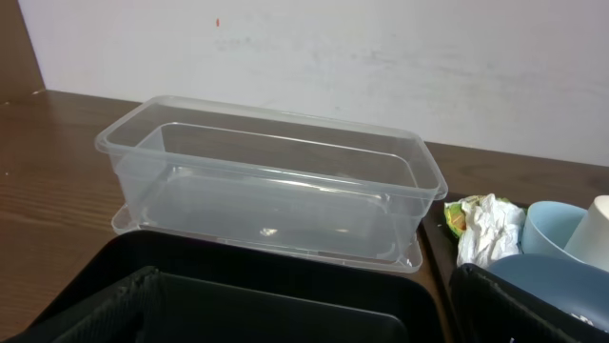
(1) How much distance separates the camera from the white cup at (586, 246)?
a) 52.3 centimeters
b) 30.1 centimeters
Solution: b
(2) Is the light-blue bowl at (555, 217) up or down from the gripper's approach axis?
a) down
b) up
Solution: a
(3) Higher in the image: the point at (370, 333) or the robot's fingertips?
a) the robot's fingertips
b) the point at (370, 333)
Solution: a
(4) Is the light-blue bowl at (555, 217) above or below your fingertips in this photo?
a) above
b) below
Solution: a
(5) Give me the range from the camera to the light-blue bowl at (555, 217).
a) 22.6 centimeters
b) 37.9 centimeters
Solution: b
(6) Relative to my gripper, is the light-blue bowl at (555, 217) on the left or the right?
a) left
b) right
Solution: b
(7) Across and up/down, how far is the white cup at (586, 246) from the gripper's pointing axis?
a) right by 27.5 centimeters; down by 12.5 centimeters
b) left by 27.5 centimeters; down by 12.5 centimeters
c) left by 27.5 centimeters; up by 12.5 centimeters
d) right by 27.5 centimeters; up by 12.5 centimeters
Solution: a
